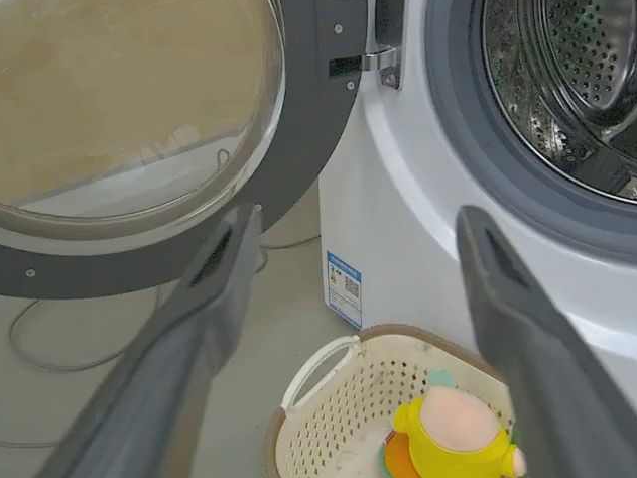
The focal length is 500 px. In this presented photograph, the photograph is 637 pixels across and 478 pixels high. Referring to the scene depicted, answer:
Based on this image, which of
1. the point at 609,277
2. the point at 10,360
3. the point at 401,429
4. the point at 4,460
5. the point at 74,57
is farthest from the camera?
the point at 10,360

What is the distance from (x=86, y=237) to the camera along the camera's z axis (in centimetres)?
42.5

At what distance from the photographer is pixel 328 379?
1.791 feet

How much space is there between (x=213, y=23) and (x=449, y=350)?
1.345ft

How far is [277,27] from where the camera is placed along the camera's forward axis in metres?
0.391

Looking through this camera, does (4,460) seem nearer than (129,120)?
No

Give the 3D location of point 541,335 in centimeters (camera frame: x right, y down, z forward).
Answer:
(3.4, 1.5, 7.5)

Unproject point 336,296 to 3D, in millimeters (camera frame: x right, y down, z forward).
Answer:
(27, 85, 747)

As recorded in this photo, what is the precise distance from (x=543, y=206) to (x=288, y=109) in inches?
9.75

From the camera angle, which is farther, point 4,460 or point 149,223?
point 4,460

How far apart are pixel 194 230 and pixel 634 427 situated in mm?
428

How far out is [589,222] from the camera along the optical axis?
412mm

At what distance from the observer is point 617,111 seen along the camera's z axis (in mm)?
685

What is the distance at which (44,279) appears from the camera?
45.2 centimetres

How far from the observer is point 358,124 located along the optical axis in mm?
538

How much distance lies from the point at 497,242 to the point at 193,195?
37.4 centimetres

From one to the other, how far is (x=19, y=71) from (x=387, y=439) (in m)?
0.511

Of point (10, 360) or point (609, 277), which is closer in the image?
point (609, 277)

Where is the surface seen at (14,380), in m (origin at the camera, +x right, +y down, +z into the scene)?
(-0.431, 0.200, 0.736)

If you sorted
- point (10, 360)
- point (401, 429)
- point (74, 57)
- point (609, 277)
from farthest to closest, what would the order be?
point (10, 360)
point (401, 429)
point (609, 277)
point (74, 57)

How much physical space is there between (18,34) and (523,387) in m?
0.385

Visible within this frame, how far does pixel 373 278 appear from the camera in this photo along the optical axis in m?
0.651

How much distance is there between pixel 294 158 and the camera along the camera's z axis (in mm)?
480
